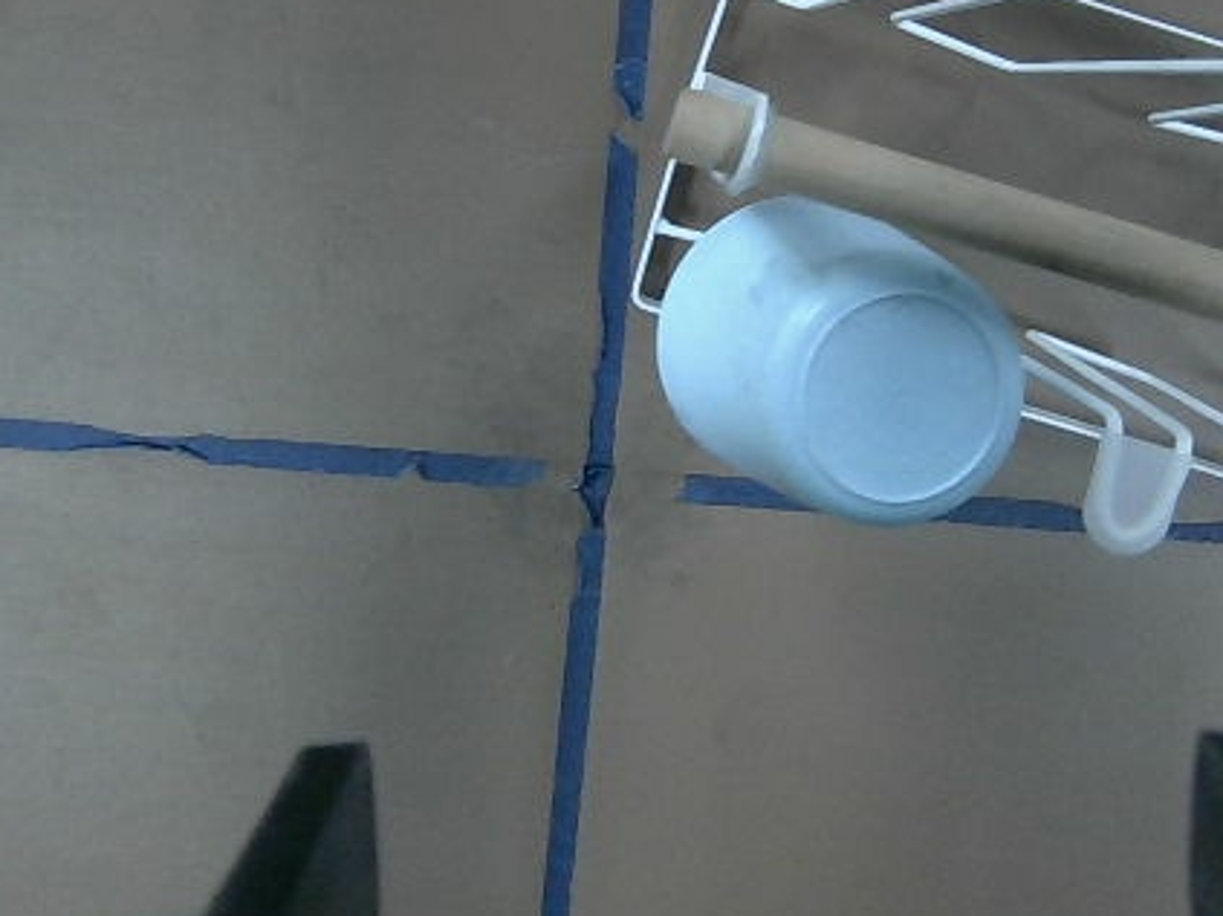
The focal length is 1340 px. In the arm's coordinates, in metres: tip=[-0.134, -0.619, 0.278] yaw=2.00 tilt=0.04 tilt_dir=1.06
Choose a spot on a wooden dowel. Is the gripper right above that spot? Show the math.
Wooden dowel: pixel (834, 169)
Where the gripper would land: (714, 447)
Offset right in the picture ≈ 0.020 m
Offset up in the picture ≈ 0.069 m
Picture right, in the arm's axes = (cos(yaw), sin(yaw)) = (cos(2.00), sin(2.00)) = (-0.416, 0.909)
Picture up, in the arm's axes = (-sin(yaw), cos(yaw)) = (-0.909, -0.416)
Move = offset right × picture right + offset up × picture up = 0.020 × (-0.416, 0.909) + 0.069 × (-0.909, -0.416) = (-0.071, -0.011) m
New position = tip + move = (-0.134, -0.619) + (-0.071, -0.011) = (-0.205, -0.630) m
Distance to move = √((-0.071)² + (-0.011)²) = 0.072 m
Lined up (within 0.02 m)? 0.072 ≥ 0.02, so no
